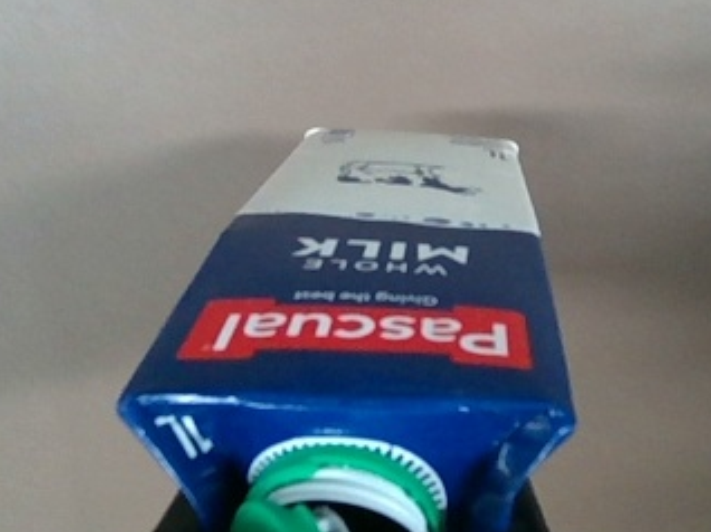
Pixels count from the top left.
distance camera the surface at (461, 83)
Tell me briefly.
Approximately 39.7 centimeters.

From where this photo was taken, how far away is the milk at (365, 314)? Tell me briefly.
About 15.9 centimeters from the camera.

Who's farther from the camera here, the surface at (392, 3) or the surface at (30, 452)? Answer in a sentence.
It's the surface at (30, 452).

From the viewpoint of this shot, is the surface at (691, 466) under 85 centimeters away? (Y/N)
Y.

Distance of the surface at (691, 224) from the lens? Answer in a sentence.
I'd estimate 41.2 centimeters.

Which is further off, the surface at (332, 99) or the surface at (472, 338)? Answer in a sentence.
The more distant is the surface at (332, 99).

